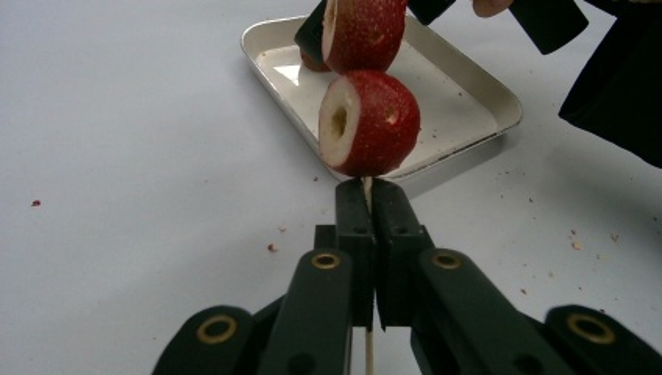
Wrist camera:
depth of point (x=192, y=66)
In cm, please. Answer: about 21.8 cm
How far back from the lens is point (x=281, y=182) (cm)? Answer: about 17.3 cm
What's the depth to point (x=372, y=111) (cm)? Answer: about 8.6 cm
